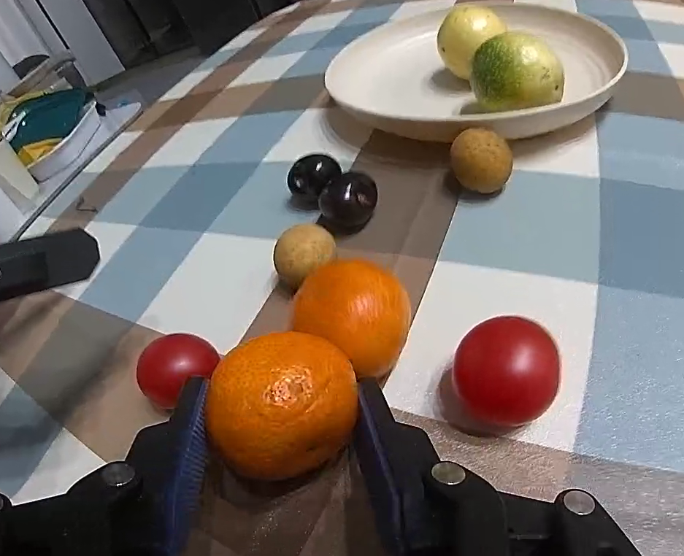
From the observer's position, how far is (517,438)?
122 mm

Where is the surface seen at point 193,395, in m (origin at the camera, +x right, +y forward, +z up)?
(-0.037, 0.105, -0.030)

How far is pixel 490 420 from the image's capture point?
0.377 feet

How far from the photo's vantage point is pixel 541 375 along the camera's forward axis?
0.11 meters

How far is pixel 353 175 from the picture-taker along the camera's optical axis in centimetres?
19.8

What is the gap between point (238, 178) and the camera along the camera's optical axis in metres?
0.27

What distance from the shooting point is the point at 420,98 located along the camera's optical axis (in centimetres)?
26.5

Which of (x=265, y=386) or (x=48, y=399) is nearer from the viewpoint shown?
(x=265, y=386)

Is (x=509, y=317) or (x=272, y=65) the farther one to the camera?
(x=272, y=65)

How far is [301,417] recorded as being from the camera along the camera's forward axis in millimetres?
100

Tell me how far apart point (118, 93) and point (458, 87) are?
3036mm

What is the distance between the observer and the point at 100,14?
2326 mm

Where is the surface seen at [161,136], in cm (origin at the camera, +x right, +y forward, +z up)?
(-16.0, 36.8, 12.9)

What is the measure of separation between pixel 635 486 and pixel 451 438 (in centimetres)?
6.1

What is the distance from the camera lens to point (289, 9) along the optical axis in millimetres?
577

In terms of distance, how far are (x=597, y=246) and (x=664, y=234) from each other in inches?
1.33

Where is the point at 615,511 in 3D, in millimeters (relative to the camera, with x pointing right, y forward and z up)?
(80, 96, -64)

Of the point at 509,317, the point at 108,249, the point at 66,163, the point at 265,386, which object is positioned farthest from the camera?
the point at 66,163

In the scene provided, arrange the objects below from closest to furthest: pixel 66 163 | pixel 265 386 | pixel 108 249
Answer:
1. pixel 265 386
2. pixel 108 249
3. pixel 66 163

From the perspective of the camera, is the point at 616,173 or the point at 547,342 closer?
the point at 547,342

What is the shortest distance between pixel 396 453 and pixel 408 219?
0.13 meters

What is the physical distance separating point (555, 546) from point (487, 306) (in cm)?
10.1

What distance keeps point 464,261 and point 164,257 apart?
6.28 inches
